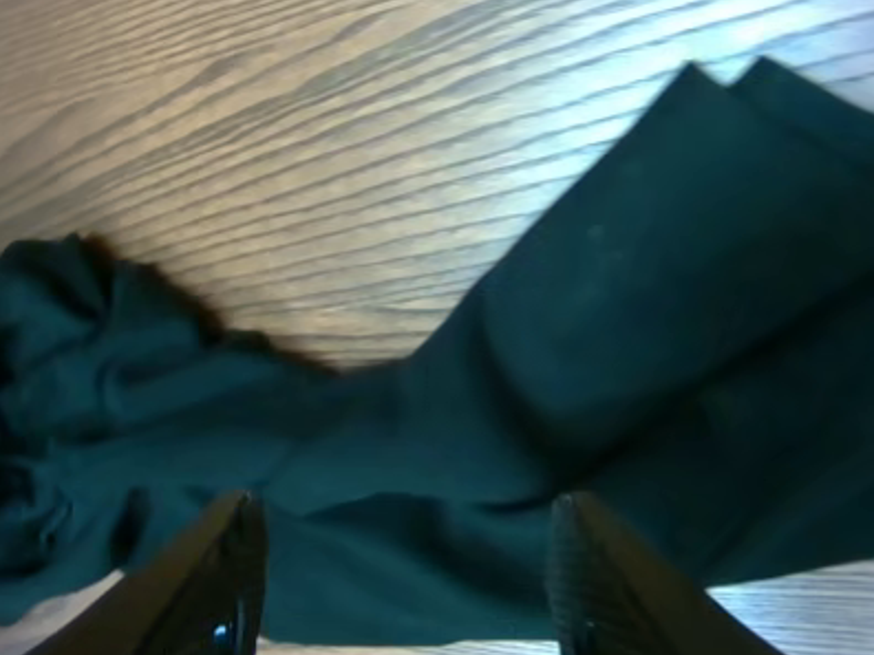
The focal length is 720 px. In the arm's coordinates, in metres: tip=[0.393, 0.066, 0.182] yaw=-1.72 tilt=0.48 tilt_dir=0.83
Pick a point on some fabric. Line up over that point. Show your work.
Fabric: pixel (780, 347)
Spot straight below the gripper: (605, 289)
Error right in the image: about 0.058 m
Error up in the image: about -0.015 m
Image right, in the arm's axes = (cos(yaw), sin(yaw)) = (cos(-1.72), sin(-1.72)) = (-0.149, -0.989)
Image up, in the arm's axes = (-sin(yaw), cos(yaw)) = (0.989, -0.149)
Move = error right * image right + error up * image up = 0.058 * (-0.149, -0.989) + (-0.015) * (0.989, -0.149) = (-0.023, -0.055) m
New position = tip + move = (0.393, 0.066) + (-0.023, -0.055) = (0.370, 0.011) m
Distance to move = sqrt((-0.023)^2 + (-0.055)^2) = 0.060 m
Lined up to begin with (within 0.02 m)? 0.060 >= 0.02, so no
